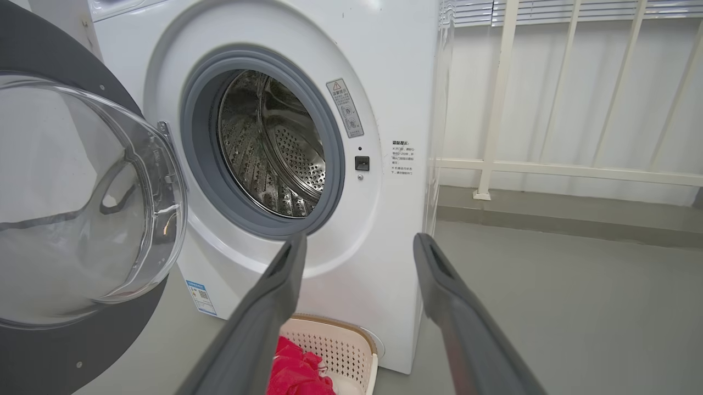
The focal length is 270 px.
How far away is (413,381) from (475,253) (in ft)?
1.64

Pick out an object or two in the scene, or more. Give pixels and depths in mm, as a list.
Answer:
- basket (335, 335): 501 mm
- white railing (549, 168): 952 mm

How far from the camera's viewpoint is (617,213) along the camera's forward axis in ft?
3.14

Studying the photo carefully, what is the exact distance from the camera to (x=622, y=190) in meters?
1.00

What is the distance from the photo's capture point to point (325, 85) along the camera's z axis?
0.36 m

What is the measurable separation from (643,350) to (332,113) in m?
0.80

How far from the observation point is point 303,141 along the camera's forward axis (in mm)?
710

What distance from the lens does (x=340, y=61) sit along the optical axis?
333mm

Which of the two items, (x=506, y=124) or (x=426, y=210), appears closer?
(x=426, y=210)

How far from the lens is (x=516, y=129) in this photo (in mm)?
1009

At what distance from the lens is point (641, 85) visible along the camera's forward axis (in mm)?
833

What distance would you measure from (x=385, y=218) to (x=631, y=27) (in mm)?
1037

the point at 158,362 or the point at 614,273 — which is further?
the point at 614,273

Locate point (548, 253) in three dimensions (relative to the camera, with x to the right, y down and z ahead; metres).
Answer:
(0.651, 0.187, 0.865)

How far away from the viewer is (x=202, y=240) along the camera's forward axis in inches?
21.62

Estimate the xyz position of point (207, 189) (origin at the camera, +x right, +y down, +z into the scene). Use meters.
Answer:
(-0.267, -0.012, 0.512)

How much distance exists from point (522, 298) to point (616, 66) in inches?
32.34

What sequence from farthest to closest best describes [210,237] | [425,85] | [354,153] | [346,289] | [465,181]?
[465,181]
[210,237]
[346,289]
[354,153]
[425,85]
